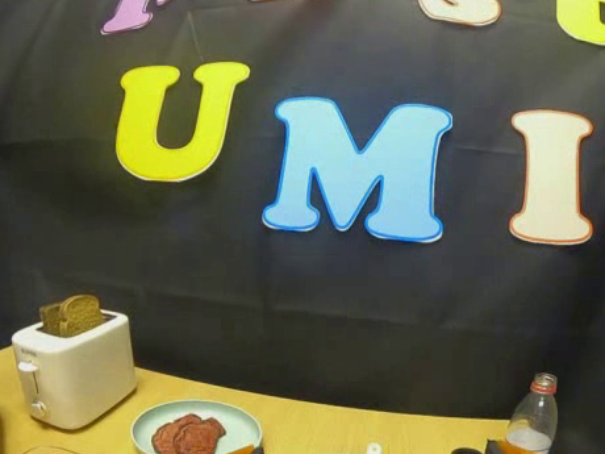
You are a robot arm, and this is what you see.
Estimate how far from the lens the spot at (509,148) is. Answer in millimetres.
736 mm

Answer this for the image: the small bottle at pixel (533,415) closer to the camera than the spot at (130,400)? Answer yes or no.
Yes

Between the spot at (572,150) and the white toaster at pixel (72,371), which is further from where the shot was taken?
The spot at (572,150)

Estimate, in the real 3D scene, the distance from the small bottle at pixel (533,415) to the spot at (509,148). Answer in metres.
0.571 m

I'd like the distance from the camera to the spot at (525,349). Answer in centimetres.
68.7 cm

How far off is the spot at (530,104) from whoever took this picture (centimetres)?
73.2 cm

